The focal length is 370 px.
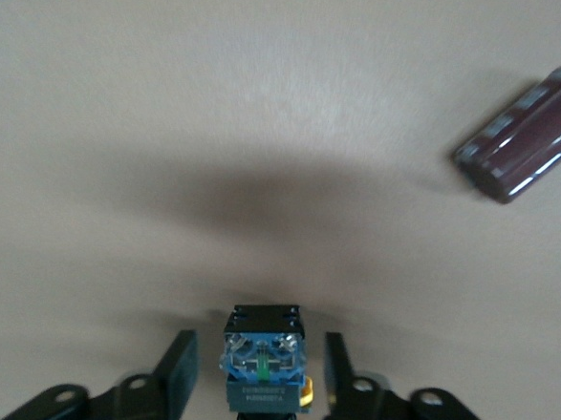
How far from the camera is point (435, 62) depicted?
158 mm

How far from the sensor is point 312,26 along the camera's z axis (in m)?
0.158

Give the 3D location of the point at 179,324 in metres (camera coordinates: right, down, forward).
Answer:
(-0.050, 0.057, 0.184)

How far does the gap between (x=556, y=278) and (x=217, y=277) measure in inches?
6.37

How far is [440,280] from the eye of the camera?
0.174 m

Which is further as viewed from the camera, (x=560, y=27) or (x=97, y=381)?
(x=97, y=381)

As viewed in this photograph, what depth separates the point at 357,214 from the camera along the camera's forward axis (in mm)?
170

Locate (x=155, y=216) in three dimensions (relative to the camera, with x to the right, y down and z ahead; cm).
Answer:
(-5.9, 0.3, 17.5)

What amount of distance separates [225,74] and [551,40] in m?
0.140

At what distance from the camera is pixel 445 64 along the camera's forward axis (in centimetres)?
15.8

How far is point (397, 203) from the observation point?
168 mm

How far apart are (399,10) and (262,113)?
0.236 feet

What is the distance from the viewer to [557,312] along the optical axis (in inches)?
6.83

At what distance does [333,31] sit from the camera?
0.517 feet

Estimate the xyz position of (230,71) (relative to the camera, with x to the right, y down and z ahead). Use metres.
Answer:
(-0.022, -0.061, 0.162)

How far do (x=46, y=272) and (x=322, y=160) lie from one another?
14.5 cm

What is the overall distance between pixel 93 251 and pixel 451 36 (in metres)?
0.190

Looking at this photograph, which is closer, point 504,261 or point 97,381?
point 504,261

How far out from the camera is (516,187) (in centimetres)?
14.1

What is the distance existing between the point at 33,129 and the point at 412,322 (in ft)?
0.656
